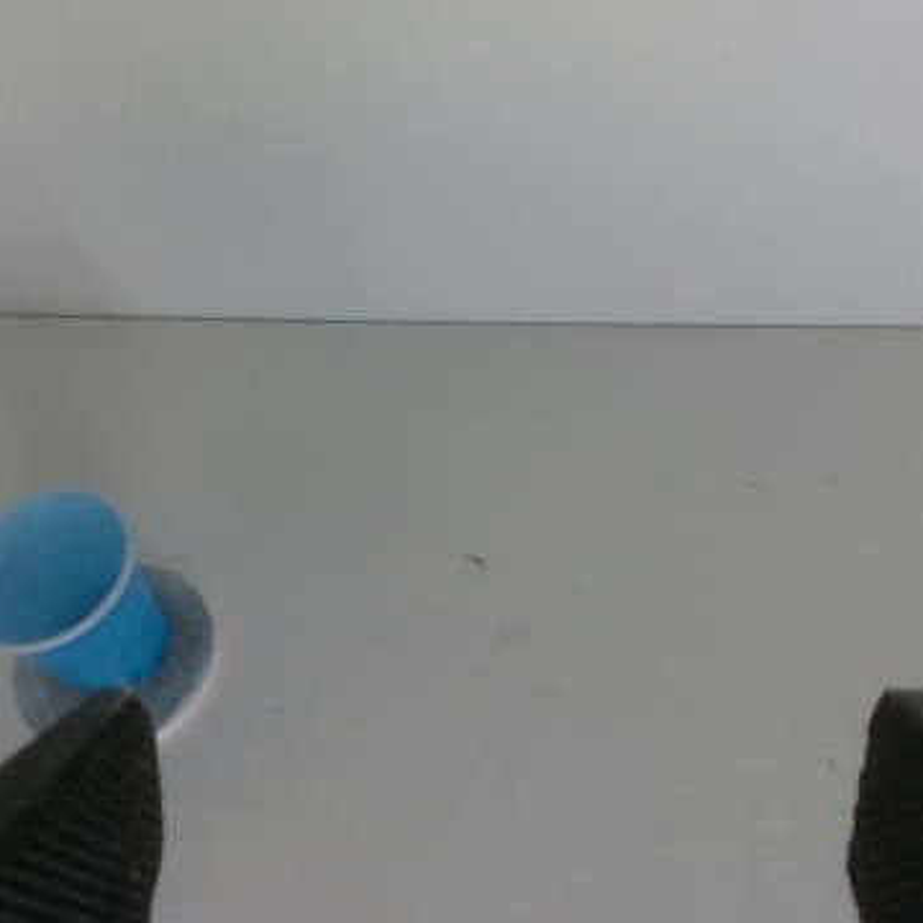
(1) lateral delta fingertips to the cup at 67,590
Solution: For the cup at 67,590: 16 cm to the left.
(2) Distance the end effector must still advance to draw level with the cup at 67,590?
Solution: About 32 cm.
